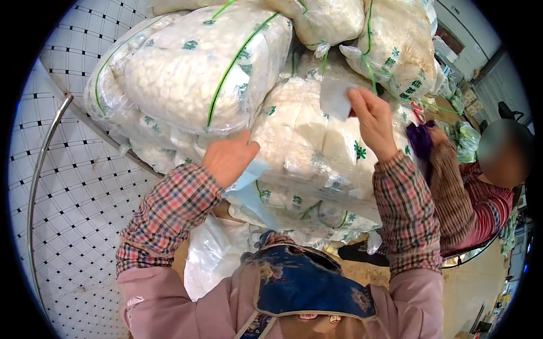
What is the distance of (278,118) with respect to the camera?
13.99 inches

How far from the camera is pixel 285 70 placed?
1.532 ft

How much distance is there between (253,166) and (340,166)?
0.179 m

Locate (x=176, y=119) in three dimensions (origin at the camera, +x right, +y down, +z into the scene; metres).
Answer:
(-0.172, -0.107, 0.261)

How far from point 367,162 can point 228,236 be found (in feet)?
3.314

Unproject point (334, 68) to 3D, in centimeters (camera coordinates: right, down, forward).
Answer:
(18.6, -34.6, 43.5)

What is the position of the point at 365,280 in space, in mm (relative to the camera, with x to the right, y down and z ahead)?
(788, 866, 1161)

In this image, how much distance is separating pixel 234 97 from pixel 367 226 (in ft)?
1.819

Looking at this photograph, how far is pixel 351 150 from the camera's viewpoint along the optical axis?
1.129ft

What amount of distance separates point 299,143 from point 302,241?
36.55 inches

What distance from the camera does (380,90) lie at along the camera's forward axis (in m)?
0.468

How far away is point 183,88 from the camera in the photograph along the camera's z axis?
0.219m

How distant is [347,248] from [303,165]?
2.962ft

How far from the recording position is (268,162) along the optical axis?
348 millimetres

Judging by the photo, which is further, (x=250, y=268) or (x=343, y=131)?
(x=343, y=131)

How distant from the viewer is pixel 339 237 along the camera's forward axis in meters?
0.869

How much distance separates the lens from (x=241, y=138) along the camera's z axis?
272mm

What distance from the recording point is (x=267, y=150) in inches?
13.55

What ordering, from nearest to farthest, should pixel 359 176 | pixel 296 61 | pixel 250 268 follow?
pixel 250 268 → pixel 359 176 → pixel 296 61

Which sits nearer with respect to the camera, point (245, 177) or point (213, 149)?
point (213, 149)

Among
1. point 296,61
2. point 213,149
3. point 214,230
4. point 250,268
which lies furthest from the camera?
point 214,230

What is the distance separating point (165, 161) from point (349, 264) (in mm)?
1359

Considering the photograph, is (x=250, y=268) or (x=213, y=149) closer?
(x=213, y=149)
